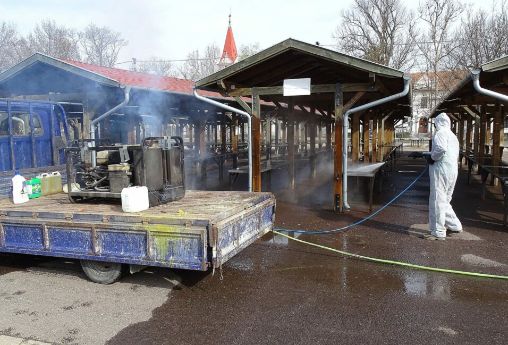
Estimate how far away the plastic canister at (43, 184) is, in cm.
571.9
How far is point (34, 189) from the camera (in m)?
5.398
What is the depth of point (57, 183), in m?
5.914
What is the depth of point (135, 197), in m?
4.094
